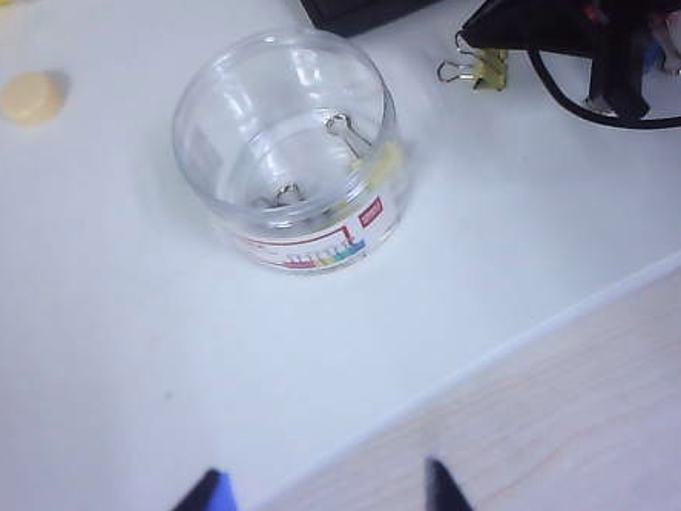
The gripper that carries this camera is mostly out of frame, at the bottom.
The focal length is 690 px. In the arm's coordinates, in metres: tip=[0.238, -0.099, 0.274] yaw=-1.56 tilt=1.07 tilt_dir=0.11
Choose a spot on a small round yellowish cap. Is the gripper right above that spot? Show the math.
Small round yellowish cap: at (31, 98)
Spot straight below the gripper: below the picture
Gap right in the picture ≈ -0.241 m
Gap up in the picture ≈ 0.247 m
Picture right, in the arm's axes = (cos(yaw), sin(yaw)) = (cos(-1.56), sin(-1.56)) = (0.011, -1.000)
Picture up, in the arm's axes = (-sin(yaw), cos(yaw)) = (1.000, 0.011)
Move = gap right × picture right + gap up × picture up = -0.241 × (0.011, -1.000) + 0.247 × (1.000, 0.011) = (0.244, 0.244) m
Goal = tip + move = (0.238, -0.099) + (0.244, 0.244) = (0.482, 0.145) m
Distance to move = √(0.244² + 0.244²) = 0.345 m
Lined up (within 0.02 m)? 0.345 ≥ 0.02, so no
